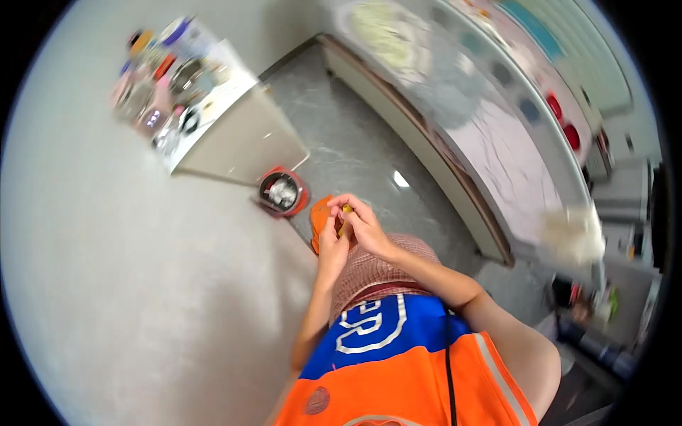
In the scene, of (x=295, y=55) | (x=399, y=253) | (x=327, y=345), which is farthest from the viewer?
(x=295, y=55)

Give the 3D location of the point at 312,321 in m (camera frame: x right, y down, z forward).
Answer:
(-0.041, 0.199, 0.381)

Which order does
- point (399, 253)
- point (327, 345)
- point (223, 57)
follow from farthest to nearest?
1. point (223, 57)
2. point (399, 253)
3. point (327, 345)

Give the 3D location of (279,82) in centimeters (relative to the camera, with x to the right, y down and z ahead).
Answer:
(-42.4, -103.9, 142.2)

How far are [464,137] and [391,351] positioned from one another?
946mm

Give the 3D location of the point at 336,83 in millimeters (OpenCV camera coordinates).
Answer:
(18, -1007, 1438)

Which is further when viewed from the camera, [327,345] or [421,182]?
[421,182]

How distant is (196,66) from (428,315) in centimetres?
89.2

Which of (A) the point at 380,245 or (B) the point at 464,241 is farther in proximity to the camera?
(B) the point at 464,241

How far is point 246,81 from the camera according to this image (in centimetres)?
51.9

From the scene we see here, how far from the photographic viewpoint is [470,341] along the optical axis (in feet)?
0.617

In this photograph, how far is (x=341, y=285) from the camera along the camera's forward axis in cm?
65.8

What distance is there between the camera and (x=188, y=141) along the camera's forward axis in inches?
21.63

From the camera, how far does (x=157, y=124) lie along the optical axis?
52.6 centimetres

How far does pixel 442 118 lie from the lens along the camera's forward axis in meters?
0.813

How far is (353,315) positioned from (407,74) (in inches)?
38.92

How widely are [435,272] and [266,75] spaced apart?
174.0 cm

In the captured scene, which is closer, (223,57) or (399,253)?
(399,253)

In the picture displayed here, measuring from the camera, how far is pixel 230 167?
877 millimetres

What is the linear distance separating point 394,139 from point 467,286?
1.196 meters

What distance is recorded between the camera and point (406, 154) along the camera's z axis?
1336 mm

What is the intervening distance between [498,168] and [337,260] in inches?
37.22

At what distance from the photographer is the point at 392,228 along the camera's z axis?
135.1cm
